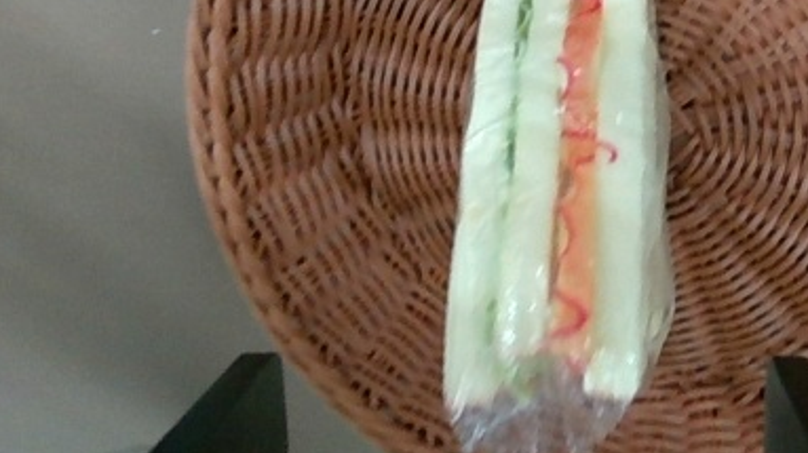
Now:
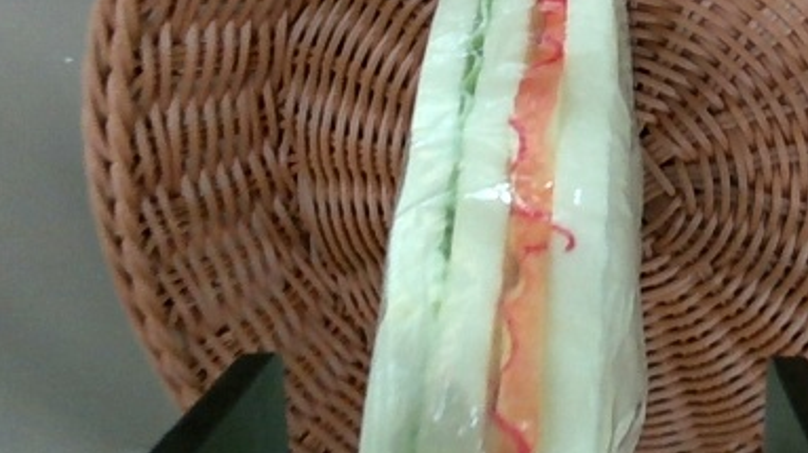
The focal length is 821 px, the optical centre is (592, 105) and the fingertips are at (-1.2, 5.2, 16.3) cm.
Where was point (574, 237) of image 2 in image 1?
[617, 150]
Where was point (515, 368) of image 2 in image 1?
[572, 253]
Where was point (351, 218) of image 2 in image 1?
[409, 163]
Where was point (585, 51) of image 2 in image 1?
[619, 2]
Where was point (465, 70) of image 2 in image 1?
[518, 21]
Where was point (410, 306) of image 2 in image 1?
[483, 207]
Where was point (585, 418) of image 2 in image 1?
[631, 289]
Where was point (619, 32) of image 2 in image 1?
out of view
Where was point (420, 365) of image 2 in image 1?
[494, 252]
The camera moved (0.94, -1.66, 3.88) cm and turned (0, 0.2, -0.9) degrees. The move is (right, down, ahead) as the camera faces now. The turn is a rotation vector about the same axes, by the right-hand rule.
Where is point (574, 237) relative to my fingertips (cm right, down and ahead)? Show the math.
In image 1: (617, 150)
Lens distortion: small
With the camera's turn undone = (617, 150) rotated by (0, -0.2, 0.9) degrees = (613, 150)
Shift in y = 150 − 237 = -87 px
Pixels from centre = 150 − 105 = 45 px
Depth = (focal length × move down − pixels from centre × move ahead) / shift = (821 × (-1.66) − 45 × 3.88) / (-87) = (-1362.86 − 174.6) / (-87) = -1537.46 / (-87) = 17.7 cm
Right of the camera = (x − centre x) × depth / focal length = (574 − 592) × 17.7 / 821 = -0.4 cm
Down from the camera = (y − centre y) × depth / focal length = (237 − 105) × 17.7 / 821 = 2.8 cm
Offset = (right, down, depth) − fingertips = (-0.4, 2.8, 17.7) − (-1.2, 5.2, 16.3) = (0.8, -2.4, 1.4) cm
Between the fingers? no
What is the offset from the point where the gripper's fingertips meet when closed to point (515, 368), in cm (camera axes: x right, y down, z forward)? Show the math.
In image 1: (572, 253)
Lens distortion: small
With the camera's turn undone = (572, 253) rotated by (0, -0.2, 0.9) degrees = (567, 253)
Shift in y = 253 − 368 = -115 px
Pixels from centre = 253 − 105 = 148 px
Depth = (focal length × move down − pixels from centre × move ahead) / shift = (821 × (-1.66) − 148 × 3.88) / (-115) = (-1362.86 − 574.24) / (-115) = -1937.1 / (-115) = 16.8 cm
Right of the camera = (x − centre x) × depth / focal length = (515 − 592) × 16.8 / 821 = -1.6 cm
Down from the camera = (y − centre y) × depth / focal length = (368 − 105) × 16.8 / 821 = 5.4 cm
Offset = (right, down, depth) − fingertips = (-1.6, 5.4, 16.8) − (-1.2, 5.2, 16.3) = (-0.4, 0.2, 0.5) cm
Between the fingers? yes
